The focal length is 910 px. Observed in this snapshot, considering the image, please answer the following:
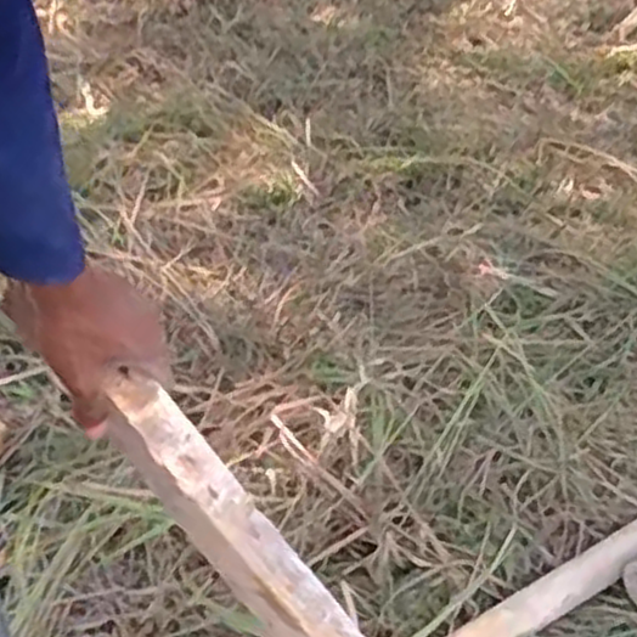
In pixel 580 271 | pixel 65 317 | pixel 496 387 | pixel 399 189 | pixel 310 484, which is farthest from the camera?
pixel 399 189

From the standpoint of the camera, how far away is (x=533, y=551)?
1198 mm

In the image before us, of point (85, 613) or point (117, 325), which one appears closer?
point (117, 325)

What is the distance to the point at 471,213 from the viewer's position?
1827 mm

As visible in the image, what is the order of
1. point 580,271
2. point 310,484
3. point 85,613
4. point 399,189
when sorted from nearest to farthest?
1. point 85,613
2. point 310,484
3. point 580,271
4. point 399,189

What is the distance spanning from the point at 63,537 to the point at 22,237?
28.50 inches

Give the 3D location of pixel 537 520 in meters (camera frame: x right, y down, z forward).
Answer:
(0.302, 0.278, 1.216)

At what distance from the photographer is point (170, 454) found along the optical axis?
2.169ft

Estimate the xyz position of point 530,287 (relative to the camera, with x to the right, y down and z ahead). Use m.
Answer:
(0.386, -0.056, 1.622)

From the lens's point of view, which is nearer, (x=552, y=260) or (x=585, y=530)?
(x=585, y=530)

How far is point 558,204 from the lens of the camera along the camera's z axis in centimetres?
187.9

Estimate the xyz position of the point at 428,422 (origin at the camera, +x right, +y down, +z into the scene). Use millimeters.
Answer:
(168, 158, 1364)

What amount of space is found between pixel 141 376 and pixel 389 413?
72.7 cm

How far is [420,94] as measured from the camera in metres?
2.310

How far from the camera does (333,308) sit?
4.995 ft

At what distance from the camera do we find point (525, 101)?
2.222 metres

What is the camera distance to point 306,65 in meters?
2.352

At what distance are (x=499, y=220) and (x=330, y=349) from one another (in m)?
0.516

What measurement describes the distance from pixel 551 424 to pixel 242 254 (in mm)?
635

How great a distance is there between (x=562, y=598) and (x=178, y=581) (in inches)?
18.89

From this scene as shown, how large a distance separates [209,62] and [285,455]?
4.252ft

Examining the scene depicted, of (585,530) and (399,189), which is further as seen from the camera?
(399,189)

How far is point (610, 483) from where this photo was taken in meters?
1.285
